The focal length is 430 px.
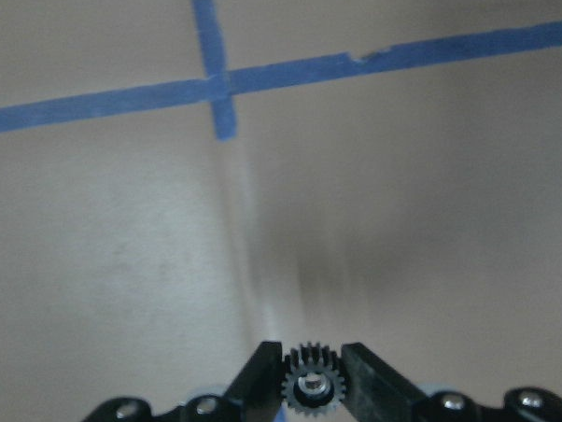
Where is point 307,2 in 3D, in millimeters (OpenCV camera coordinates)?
(11, -84, 174)

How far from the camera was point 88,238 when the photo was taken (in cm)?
18.8

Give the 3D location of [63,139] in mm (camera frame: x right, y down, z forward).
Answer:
(-92, -30, 183)

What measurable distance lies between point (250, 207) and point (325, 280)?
4.5cm

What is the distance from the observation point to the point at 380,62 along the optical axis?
0.177 m

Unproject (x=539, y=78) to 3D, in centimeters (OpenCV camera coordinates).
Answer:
(10.6, -5.4, 17.8)

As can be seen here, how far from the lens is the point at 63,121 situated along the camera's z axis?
0.182 m

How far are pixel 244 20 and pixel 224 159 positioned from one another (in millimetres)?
57

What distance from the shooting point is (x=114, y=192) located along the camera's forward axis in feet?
0.609

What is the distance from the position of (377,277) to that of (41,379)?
0.522 ft

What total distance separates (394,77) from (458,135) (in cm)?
3.6

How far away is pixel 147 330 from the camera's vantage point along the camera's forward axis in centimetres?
19.4

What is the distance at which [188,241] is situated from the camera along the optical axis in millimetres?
188

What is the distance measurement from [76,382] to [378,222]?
154 millimetres

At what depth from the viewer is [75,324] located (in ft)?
0.635

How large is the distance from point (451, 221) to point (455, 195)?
0.011 m

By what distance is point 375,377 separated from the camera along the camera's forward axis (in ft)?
0.382

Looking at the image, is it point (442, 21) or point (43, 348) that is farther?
point (43, 348)

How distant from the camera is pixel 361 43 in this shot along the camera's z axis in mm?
176
